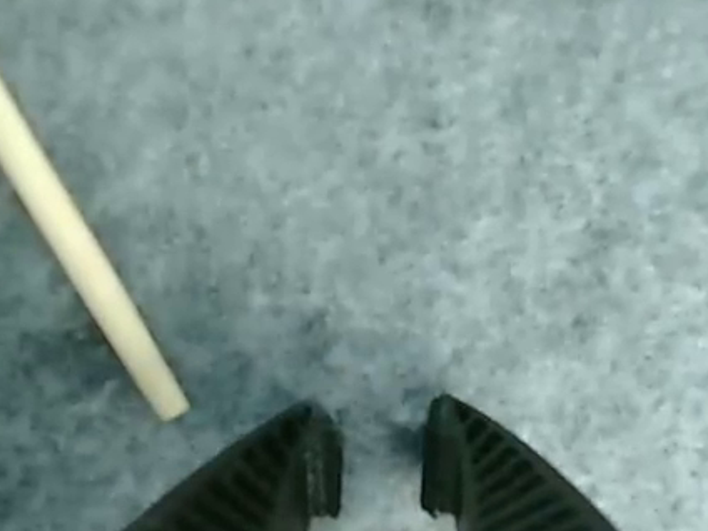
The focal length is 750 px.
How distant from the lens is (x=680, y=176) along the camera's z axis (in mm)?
115

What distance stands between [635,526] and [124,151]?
0.325 ft

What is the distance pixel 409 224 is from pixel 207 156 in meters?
0.032

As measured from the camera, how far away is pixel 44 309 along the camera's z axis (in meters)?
0.113

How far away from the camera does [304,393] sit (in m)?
0.116

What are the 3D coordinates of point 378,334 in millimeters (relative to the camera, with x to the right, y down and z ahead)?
(4, 11, 116)

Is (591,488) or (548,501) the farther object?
(591,488)

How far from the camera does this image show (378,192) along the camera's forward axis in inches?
4.49

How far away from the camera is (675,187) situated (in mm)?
115

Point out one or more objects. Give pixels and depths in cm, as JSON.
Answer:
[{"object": "loose chopstick", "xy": [9, 147], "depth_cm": 10.5}]

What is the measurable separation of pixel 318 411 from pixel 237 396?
0.012m

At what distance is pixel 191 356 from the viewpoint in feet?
0.376

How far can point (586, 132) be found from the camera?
0.114 metres

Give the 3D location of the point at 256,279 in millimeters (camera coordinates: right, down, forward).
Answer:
(-15, 2, 114)

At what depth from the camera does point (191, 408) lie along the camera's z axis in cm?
11.5
